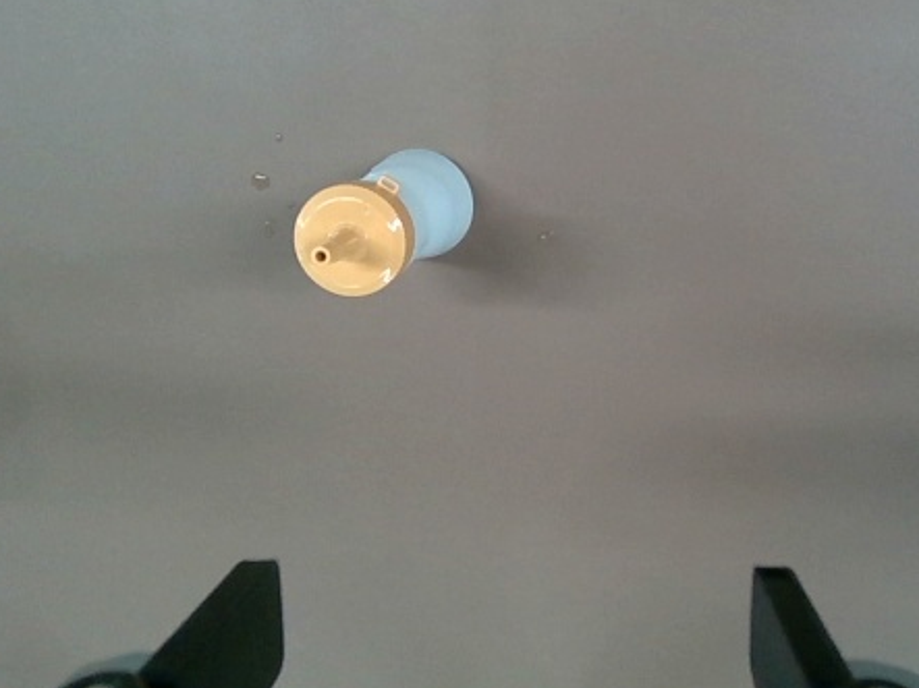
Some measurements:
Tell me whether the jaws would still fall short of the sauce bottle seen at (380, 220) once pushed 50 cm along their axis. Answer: No.
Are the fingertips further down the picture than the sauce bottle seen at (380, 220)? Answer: Yes.
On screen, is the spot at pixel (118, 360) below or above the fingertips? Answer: Above.
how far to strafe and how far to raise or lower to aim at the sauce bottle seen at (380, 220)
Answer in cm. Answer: Left by 7.7 cm; up by 6.8 cm.
